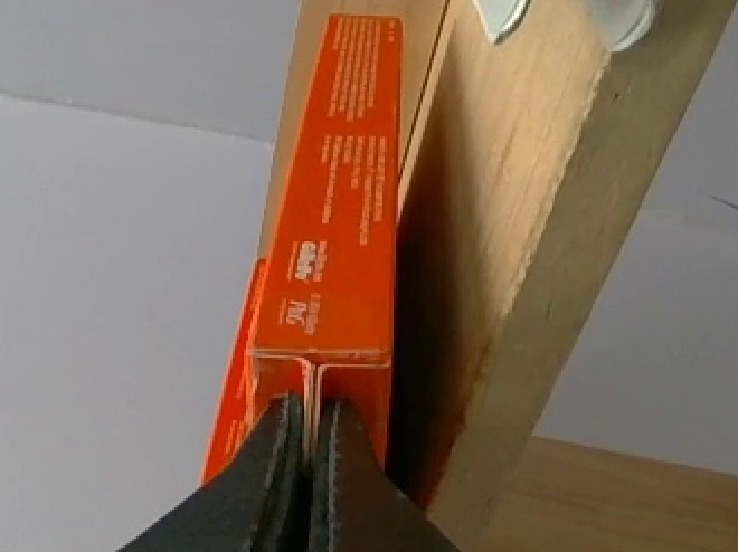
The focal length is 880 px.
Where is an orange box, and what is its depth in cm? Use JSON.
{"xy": [320, 340], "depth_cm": 13.8}
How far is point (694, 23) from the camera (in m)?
0.118
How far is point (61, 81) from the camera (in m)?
0.587
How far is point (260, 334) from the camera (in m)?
0.140
